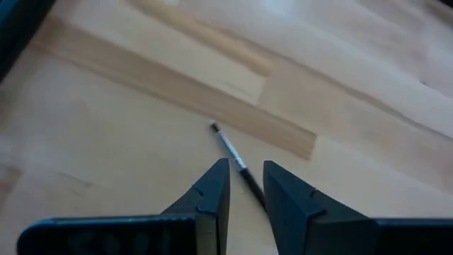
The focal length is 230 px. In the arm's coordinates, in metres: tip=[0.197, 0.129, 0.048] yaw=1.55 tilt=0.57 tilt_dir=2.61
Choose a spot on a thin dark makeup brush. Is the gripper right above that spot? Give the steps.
Thin dark makeup brush: pixel (228, 144)
Spot straight below the gripper: (223, 167)
Gap right in the image ≈ 0.004 m
Gap up in the image ≈ 0.015 m
Image right, in the arm's axes = (cos(yaw), sin(yaw)) = (cos(1.55), sin(1.55)) = (0.021, 1.000)
Image up, in the arm's axes = (-sin(yaw), cos(yaw)) = (-1.000, 0.021)
Move = gap right · image right + gap up · image up = 0.004 · (0.021, 1.000) + 0.015 · (-1.000, 0.021) = (-0.015, 0.004) m
New position = tip + move = (0.197, 0.129) + (-0.015, 0.004) = (0.182, 0.133) m
Length of the move = √((-0.015)² + 0.004²) = 0.016 m
Lined up (within 0.02 m)? 0.016 < 0.02, so yes
